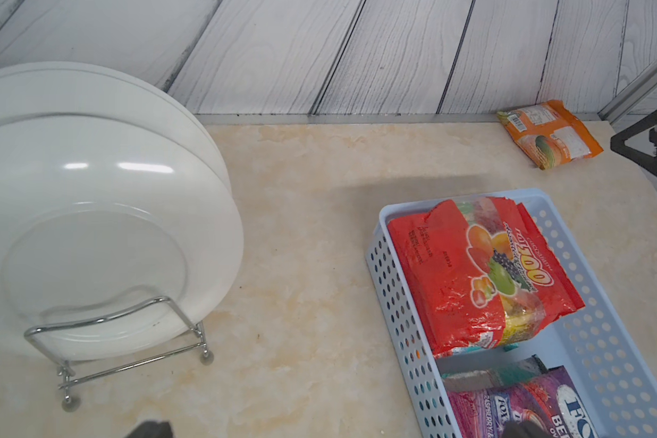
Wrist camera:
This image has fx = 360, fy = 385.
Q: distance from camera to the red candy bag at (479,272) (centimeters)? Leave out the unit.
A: 34.0
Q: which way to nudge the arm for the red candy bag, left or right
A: right
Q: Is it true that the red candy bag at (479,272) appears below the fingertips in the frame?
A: no
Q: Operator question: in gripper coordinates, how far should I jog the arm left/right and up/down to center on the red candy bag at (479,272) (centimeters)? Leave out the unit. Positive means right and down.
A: (14.5, 10.1)
